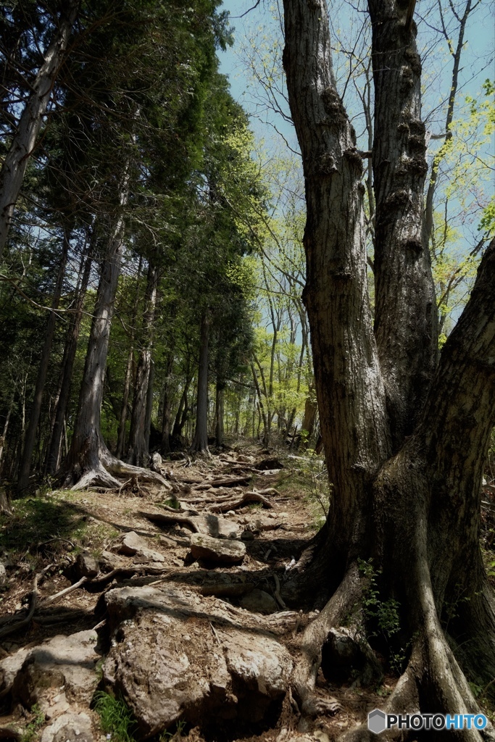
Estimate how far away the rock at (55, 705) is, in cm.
221.1
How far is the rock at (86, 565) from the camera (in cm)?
390.6
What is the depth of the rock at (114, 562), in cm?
409.8
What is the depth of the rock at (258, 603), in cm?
328.5
